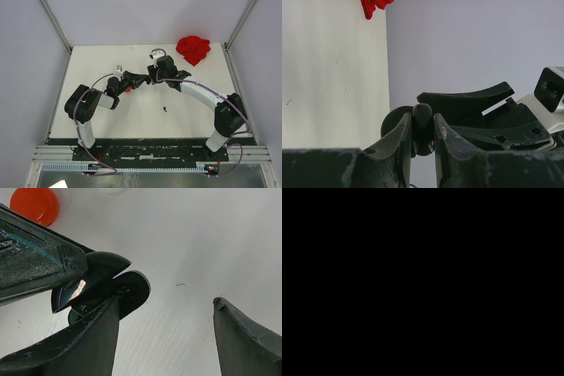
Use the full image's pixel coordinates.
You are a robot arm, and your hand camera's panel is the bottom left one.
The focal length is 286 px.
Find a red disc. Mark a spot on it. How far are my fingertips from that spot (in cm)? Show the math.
Where the fingertips would meet: at (165, 303), depth ≈ 14.9 cm
Red disc: at (33, 203), depth ≈ 28.9 cm
Forward = object depth - fingertip depth = 28.9 - 14.9 = 14.0 cm
Right of the fingertips ≈ -13.6 cm
Down from the fingertips ≈ -8.6 cm
Total distance = sqrt(forward^2 + right^2 + down^2) = sqrt(14.0^2 + (-13.6)^2 + (-8.6)^2) = 21.3 cm
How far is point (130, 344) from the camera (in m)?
0.299
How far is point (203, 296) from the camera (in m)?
0.297
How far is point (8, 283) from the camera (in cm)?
12.9
